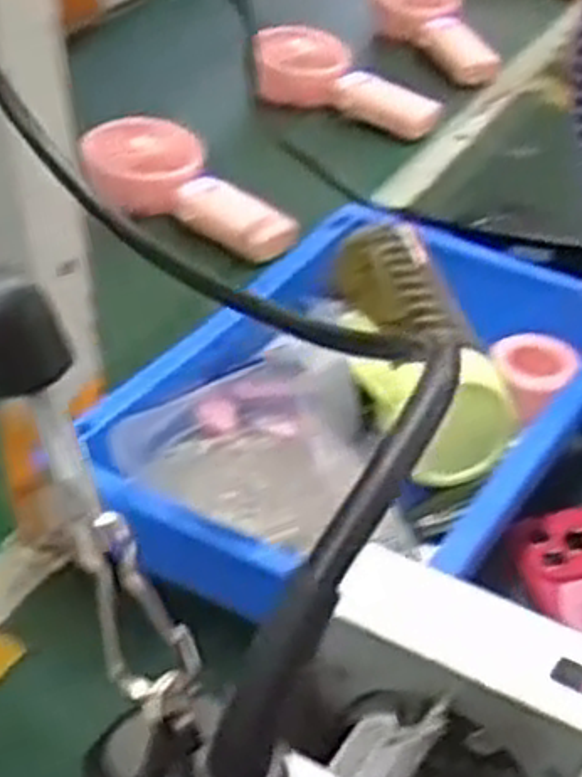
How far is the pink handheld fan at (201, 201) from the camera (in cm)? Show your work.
Endpoints: (81, 138), (298, 228)
Real span ~ 17.8 cm
Span in the image = sqrt((298 - 81)**2 + (228 - 138)**2) = 235 px
Focal length ~ 1190 px
Depth = focal length * real span / span in the image = 1190 * 17.8 / 235 = 90.1 cm
